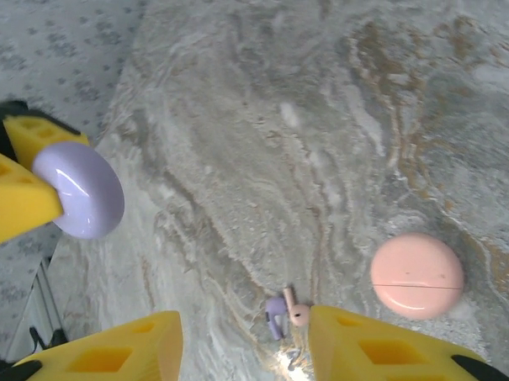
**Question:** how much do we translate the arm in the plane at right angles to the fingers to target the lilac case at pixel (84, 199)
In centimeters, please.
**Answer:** left: 6.9; up: 1.1

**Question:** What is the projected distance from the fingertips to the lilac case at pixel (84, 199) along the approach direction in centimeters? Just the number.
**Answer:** 6.0

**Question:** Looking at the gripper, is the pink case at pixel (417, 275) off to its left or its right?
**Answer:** right

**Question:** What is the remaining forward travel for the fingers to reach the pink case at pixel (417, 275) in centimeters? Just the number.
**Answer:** 7.8

